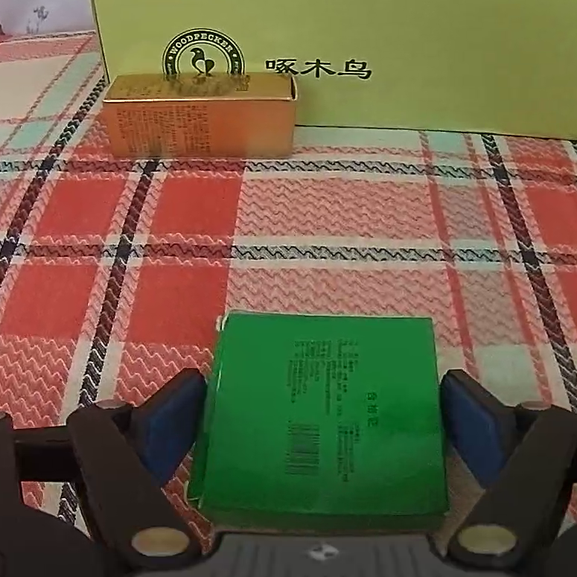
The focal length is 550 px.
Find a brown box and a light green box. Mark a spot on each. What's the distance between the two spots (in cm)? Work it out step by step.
Brown box: at (216, 116), depth ≈ 22.0 cm
Light green box: at (572, 45), depth ≈ 21.9 cm
Gap across the image ≈ 16.0 cm
Depth gap = 22.0 - 21.9 = 0.1 cm
Total distance = sqrt(gap across the image^2 + depth gap^2) = sqrt(16.0^2 + 0.1^2) = 16.0 cm
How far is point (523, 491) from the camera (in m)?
0.070
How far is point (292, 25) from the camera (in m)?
0.217
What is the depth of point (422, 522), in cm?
11.3
